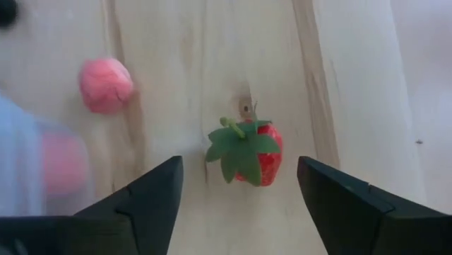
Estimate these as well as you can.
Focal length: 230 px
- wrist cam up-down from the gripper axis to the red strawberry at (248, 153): up: 1.0 centimetres
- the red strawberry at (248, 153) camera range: 9.9 centimetres
